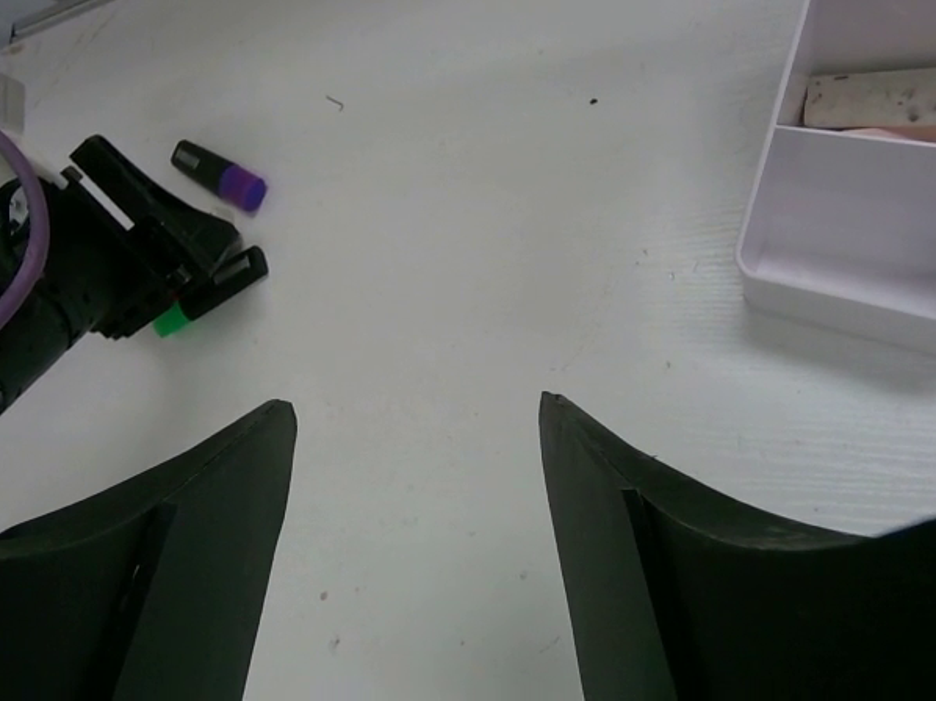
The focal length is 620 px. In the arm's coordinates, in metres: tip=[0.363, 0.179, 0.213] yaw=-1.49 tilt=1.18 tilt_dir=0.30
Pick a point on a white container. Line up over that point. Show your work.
White container: at (836, 246)
Spot straight below the gripper: (606, 450)
Error right in the image ≈ 0.112 m
Error up in the image ≈ 0.084 m
Image right, in the arm's axes = (cos(yaw), sin(yaw)) = (cos(-1.49), sin(-1.49)) = (0.081, -0.997)
Image up, in the arm's axes = (-sin(yaw), cos(yaw)) = (0.997, 0.081)
Move = error right * image right + error up * image up = 0.112 * (0.081, -0.997) + 0.084 * (0.997, 0.081) = (0.093, -0.105) m
New position = tip + move = (0.363, 0.179) + (0.093, -0.105) = (0.456, 0.074) m
Distance to move = sqrt(0.093^2 + (-0.105)^2) = 0.140 m
Already lined up (within 0.02 m)? 0.140 >= 0.02, so no
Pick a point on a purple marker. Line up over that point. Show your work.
Purple marker: at (227, 180)
Spot straight below the gripper: (606, 450)
Error right in the image ≈ -0.248 m
Error up in the image ≈ 0.200 m
Image right, in the arm's axes = (cos(yaw), sin(yaw)) = (cos(-1.49), sin(-1.49)) = (0.081, -0.997)
Image up, in the arm's axes = (-sin(yaw), cos(yaw)) = (0.997, 0.081)
Move = error right * image right + error up * image up = -0.248 * (0.081, -0.997) + 0.200 * (0.997, 0.081) = (0.179, 0.263) m
New position = tip + move = (0.363, 0.179) + (0.179, 0.263) = (0.542, 0.442) m
Distance to move = sqrt(0.179^2 + 0.263^2) = 0.318 m
Already lined up (within 0.02 m)? 0.318 >= 0.02, so no
